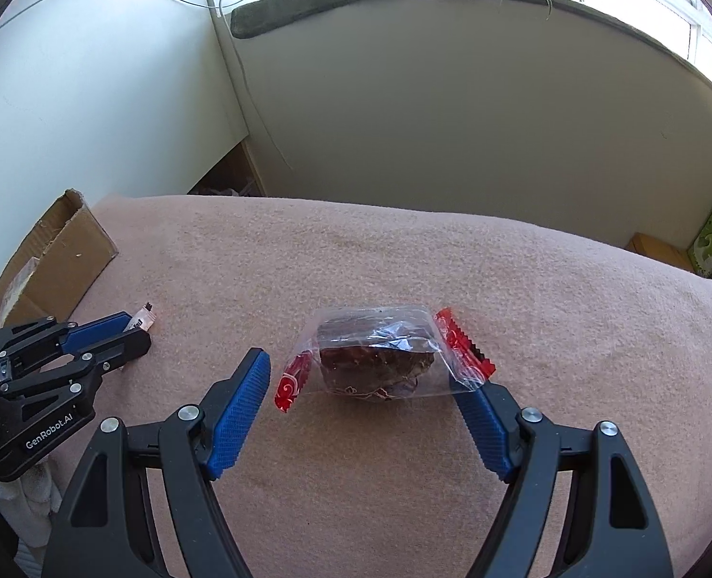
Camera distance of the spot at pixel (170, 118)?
around 39.8 centimetres
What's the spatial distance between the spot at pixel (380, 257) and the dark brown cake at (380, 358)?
around 8.1 centimetres
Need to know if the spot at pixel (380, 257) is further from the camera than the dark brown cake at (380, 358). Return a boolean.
true
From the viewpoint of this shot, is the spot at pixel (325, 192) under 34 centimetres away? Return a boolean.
false
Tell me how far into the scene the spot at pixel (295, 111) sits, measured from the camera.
around 51.0 centimetres
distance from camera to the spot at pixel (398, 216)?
around 18.5 centimetres
